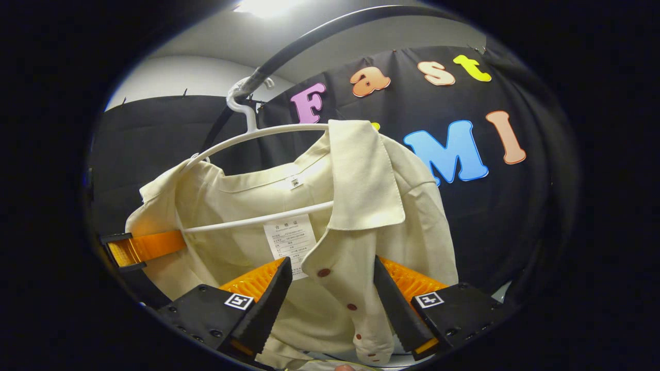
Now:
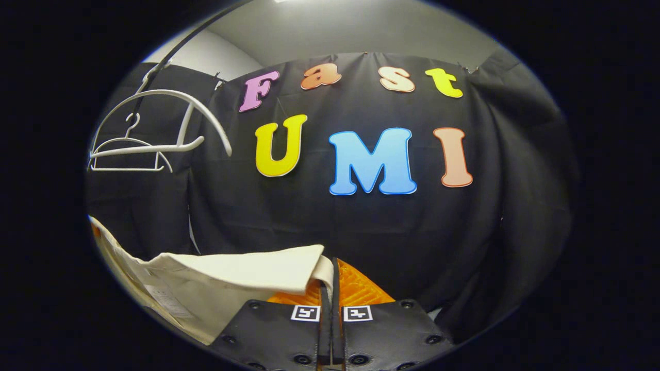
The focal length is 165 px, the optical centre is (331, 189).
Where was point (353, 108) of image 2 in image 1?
[415, 108]
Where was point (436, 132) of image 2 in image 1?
[488, 117]
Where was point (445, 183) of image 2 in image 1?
[507, 161]
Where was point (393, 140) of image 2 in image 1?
[460, 132]
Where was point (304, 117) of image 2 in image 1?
[377, 125]
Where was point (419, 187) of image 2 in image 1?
[490, 169]
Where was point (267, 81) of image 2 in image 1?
[315, 95]
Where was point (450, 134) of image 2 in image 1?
[498, 117]
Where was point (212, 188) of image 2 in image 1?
hidden
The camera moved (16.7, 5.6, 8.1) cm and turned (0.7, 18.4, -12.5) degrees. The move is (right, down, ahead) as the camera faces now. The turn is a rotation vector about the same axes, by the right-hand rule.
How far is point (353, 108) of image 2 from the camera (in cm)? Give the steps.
Match in image 1: (415, 108)
Lens distortion: too large to triangulate
Estimated depth ≈ 65.6 cm
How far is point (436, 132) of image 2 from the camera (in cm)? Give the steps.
Match in image 1: (488, 117)
Lens distortion: too large to triangulate
Estimated depth ≈ 58.1 cm
